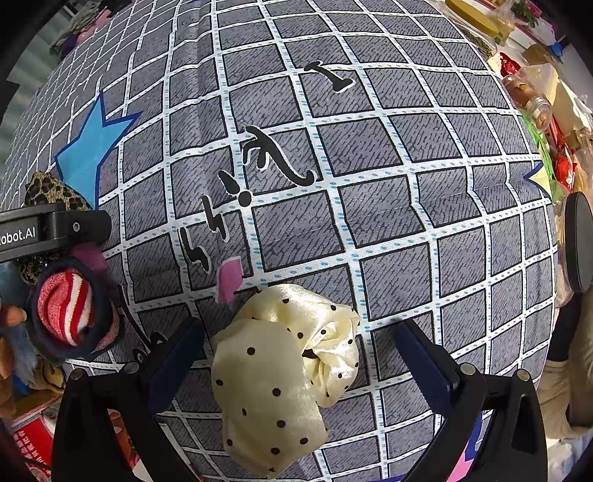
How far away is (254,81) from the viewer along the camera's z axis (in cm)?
10.5

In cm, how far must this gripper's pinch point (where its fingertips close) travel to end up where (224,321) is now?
4.4

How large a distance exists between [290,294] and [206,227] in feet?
0.180

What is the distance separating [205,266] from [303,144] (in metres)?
0.078

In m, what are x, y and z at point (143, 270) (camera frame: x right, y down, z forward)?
(-0.088, 0.010, 0.108)

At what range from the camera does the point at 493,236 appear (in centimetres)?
10.0

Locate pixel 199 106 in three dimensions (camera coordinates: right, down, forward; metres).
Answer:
(-0.059, -0.088, 0.107)

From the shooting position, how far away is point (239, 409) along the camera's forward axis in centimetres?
6.5

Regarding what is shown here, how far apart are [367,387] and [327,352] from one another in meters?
0.046

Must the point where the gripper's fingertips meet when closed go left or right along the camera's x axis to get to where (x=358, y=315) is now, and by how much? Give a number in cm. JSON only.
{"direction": "right", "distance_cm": 2.8}

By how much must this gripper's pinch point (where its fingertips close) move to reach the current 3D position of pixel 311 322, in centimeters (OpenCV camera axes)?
(0.4, -1.0, -4.5)

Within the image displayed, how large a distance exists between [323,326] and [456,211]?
93 millimetres

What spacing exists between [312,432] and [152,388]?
5.7cm

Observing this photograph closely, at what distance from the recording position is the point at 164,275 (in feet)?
0.352

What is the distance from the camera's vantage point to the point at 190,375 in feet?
0.354

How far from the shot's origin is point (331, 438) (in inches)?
4.19

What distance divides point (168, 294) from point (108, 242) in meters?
0.060

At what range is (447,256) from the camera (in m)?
0.102

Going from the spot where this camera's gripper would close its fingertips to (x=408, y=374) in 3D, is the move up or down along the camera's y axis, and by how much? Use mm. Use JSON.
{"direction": "down", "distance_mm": 32}

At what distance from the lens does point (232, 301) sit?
0.105m

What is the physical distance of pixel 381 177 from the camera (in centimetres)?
10.3

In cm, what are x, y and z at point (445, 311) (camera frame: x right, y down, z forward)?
(8.1, 3.2, 10.4)
